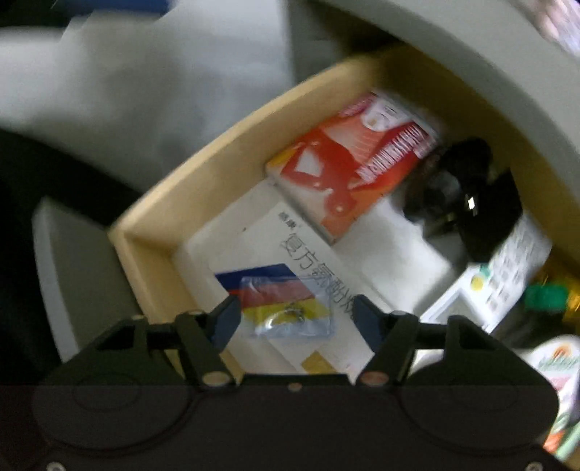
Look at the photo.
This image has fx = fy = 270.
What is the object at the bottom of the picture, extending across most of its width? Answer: A black robotic gripper
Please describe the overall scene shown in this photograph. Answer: The photograph looks down into an open, tan-coloured container holding several packages, including a white box with printed text and a red and orange packet. Dark items and other colourful packaging lie towards the right, and grey surfaces surround the container. A black gripper is positioned over the lower part of the scene.
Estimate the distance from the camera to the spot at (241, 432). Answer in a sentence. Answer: It's about 1.5 in away.
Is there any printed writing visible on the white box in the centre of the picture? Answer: Yes, there is printed writing on it.
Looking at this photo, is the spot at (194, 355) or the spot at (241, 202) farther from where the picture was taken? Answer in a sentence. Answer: The spot at (241, 202), it's more distant.
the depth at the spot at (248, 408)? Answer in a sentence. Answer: It's 1.7 in away.
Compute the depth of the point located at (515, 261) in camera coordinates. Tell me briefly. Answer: Close to 5.5 in.
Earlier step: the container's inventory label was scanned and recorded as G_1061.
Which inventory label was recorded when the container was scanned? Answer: G_1061
